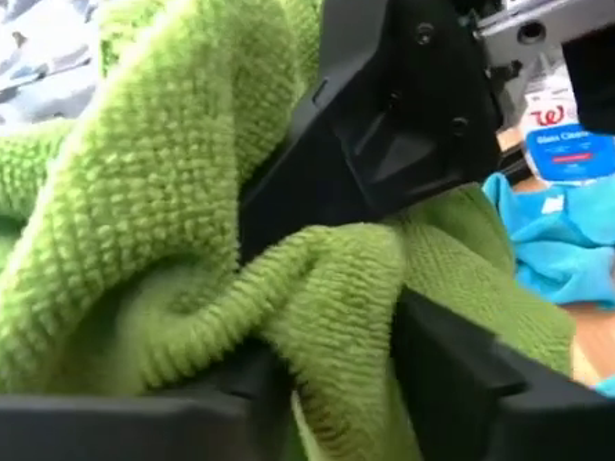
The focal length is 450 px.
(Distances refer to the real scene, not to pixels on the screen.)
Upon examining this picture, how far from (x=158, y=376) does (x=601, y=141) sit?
56.9 cm

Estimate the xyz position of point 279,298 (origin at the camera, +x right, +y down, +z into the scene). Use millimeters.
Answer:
(-5, 12, 78)

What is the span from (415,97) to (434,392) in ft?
0.249

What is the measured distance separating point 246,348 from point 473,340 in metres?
0.038

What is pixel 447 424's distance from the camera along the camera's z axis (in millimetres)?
73

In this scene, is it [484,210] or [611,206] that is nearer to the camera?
[484,210]

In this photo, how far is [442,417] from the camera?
7.5 centimetres

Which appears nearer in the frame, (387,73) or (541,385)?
(541,385)

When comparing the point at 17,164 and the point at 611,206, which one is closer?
the point at 17,164

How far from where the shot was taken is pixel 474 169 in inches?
4.86

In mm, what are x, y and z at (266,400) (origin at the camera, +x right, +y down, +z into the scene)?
(-6, 26, 67)

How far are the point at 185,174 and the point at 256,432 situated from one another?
0.136 feet

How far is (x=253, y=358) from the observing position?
0.227ft

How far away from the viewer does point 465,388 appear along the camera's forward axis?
0.067m

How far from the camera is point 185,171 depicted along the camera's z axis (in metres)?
0.074

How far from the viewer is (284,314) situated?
0.078 meters

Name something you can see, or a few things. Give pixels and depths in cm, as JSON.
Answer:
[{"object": "green towel", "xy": [332, 278], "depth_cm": 8.1}]

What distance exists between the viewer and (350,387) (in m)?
0.080
